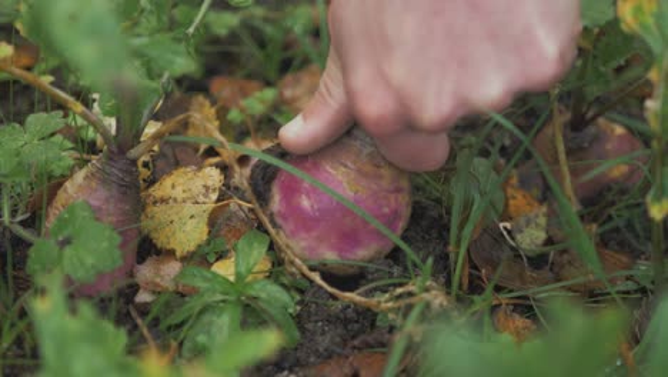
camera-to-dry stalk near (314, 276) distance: 548 mm.
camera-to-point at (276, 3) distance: 772 mm.
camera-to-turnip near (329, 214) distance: 554 mm.
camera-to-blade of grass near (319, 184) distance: 538 mm.
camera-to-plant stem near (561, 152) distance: 638 mm.
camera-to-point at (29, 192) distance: 570 mm.
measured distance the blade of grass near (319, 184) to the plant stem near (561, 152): 160 mm.
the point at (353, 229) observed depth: 557 mm.
